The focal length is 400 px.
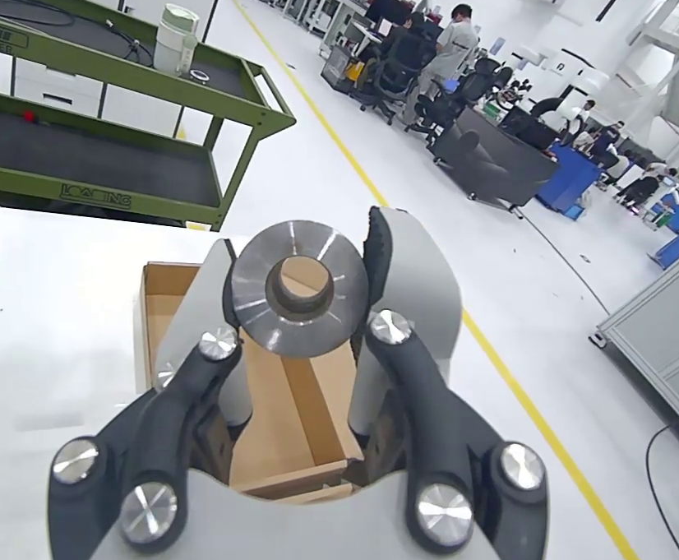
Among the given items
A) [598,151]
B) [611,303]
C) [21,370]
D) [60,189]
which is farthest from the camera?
[598,151]

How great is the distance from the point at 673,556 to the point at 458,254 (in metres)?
1.866

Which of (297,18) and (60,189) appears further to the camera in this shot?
(297,18)

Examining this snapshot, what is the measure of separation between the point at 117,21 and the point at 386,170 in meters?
2.591

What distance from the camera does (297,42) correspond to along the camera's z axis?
16.920 feet

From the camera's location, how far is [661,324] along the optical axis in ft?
8.663

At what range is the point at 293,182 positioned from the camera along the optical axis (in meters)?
2.314

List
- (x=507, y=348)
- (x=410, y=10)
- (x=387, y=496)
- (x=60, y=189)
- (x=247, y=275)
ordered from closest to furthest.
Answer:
(x=387, y=496) → (x=247, y=275) → (x=60, y=189) → (x=507, y=348) → (x=410, y=10)

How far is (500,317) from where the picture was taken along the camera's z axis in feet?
8.069

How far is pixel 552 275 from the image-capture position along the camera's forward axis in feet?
11.687

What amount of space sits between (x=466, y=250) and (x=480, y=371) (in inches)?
47.75

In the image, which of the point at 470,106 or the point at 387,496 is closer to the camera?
the point at 387,496

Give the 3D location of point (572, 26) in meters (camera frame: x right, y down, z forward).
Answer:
(3.309, -3.565, 5.241)

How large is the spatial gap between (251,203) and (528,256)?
2.703 metres

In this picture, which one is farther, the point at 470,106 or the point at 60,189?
the point at 470,106

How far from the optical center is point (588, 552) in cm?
153.8

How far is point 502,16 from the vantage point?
585.6cm

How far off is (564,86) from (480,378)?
11.520 feet

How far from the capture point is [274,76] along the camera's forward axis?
11.713 feet

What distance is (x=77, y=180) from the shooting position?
92.3 cm

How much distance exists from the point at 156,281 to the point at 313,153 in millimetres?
2396

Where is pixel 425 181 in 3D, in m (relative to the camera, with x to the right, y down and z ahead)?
(0.784, -0.917, 3.634)

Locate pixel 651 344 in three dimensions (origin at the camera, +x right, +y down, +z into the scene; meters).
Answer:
(2.079, 0.436, 2.685)
